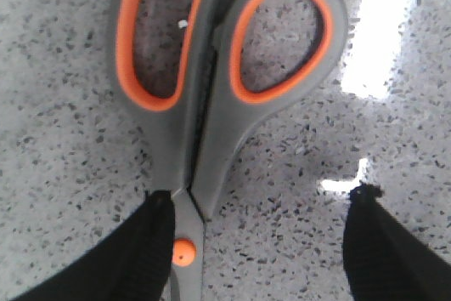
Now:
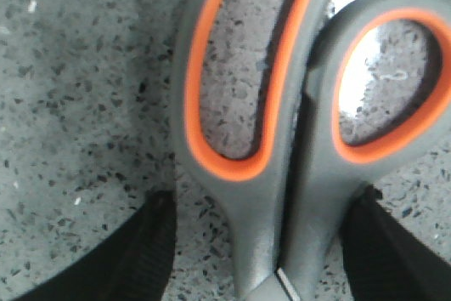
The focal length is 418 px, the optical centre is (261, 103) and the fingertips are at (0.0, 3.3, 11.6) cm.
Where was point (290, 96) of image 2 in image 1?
[197, 45]
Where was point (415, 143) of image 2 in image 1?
[295, 90]
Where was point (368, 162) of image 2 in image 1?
[258, 103]
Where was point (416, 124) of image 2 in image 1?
[299, 75]
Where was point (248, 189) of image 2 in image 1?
[165, 118]
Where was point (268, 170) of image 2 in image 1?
[180, 104]
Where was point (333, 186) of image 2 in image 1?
[230, 121]
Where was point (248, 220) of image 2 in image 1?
[165, 145]
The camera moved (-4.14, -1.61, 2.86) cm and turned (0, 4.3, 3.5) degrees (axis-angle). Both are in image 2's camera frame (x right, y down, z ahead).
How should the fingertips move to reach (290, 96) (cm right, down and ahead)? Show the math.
Match in image 1: (197, 45)
Lens distortion: small
Corrected for the turn = (197, 45) rotated by (0, -4.3, -3.5) degrees = (161, 49)
Parallax in x = 161 − 290 = -129 px
Pixels from centre = 161 − 261 = -100 px
Depth = (focal length × move right − pixels from centre × move ahead) ÷ parallax = (418 × (-4.14) − (-100) × 2.86) ÷ (-129) = (-1730.52 − (-286)) ÷ (-129) = -1444.52 ÷ (-129) = 11.2 cm
Right of the camera = (x − centre x) × depth ÷ focal length = (290 − 261) × 11.2 ÷ 418 = 0.8 cm
Down from the camera = (y − centre y) × depth ÷ focal length = (96 − 103) × 11.2 ÷ 418 = -0.2 cm
Offset = (right, down, depth) − fingertips = (0.8, -0.2, 11.2) − (0.0, 3.3, 11.6) = (0.8, -3.5, -0.4) cm
Between the fingers? no
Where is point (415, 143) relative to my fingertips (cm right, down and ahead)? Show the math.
Match in image 1: (295, 90)
Lens distortion: small
Corrected for the turn = (295, 90) rotated by (0, -4.3, -3.5) degrees = (263, 89)
Parallax in x = 263 − 415 = -152 px
Pixels from centre = 263 − 261 = 2 px
Depth = (focal length × move right − pixels from centre × move ahead) ÷ parallax = (418 × (-4.14) − 2 × 2.86) ÷ (-152) = (-1730.52 − 5.72) ÷ (-152) = -1736.24 ÷ (-152) = 11.4 cm
Right of the camera = (x − centre x) × depth ÷ focal length = (415 − 261) × 11.4 ÷ 418 = 4.2 cm
Down from the camera = (y − centre y) × depth ÷ focal length = (143 − 103) × 11.4 ÷ 418 = 1.1 cm
Offset = (right, down, depth) − fingertips = (4.2, 1.1, 11.4) − (0.0, 3.3, 11.6) = (4.2, -2.2, -0.2) cm
Between the fingers? no
